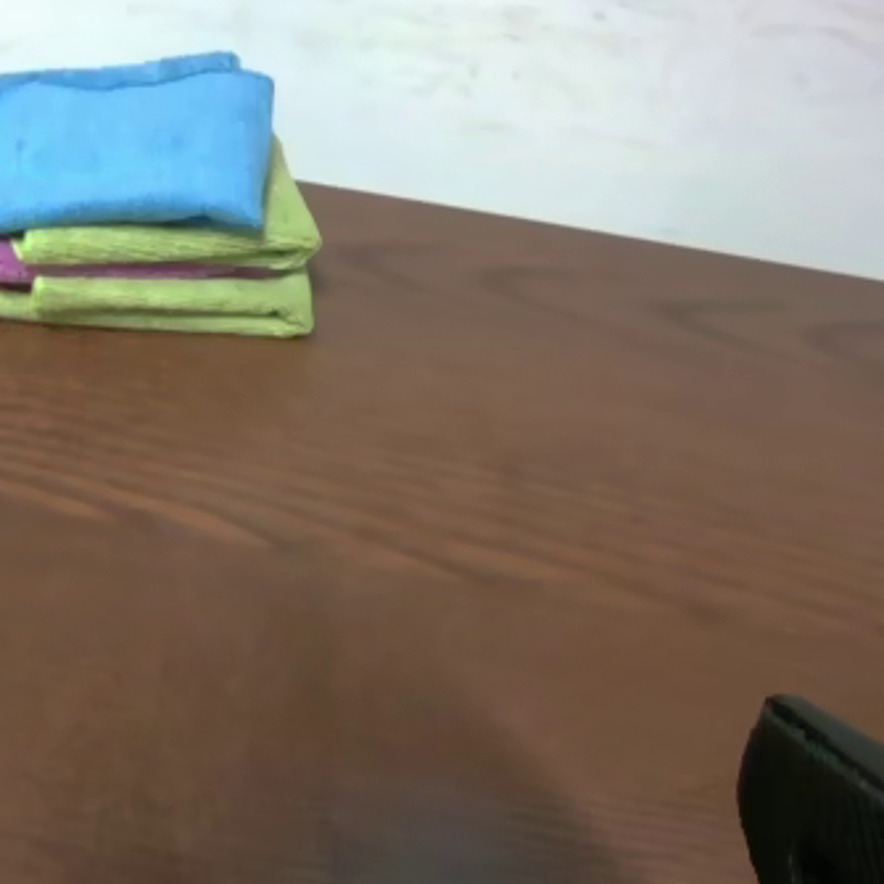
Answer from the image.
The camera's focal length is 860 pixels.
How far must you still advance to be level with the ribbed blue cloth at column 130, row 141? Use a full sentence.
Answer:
The ribbed blue cloth at column 130, row 141 lies ahead of the gripper tips, along the gripper axis, by 14.0 in.
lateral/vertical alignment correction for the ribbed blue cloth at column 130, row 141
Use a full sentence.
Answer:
Depth aside, aligning with the ribbed blue cloth at column 130, row 141 needs a move of 4.0 in left and 0.6 in up.
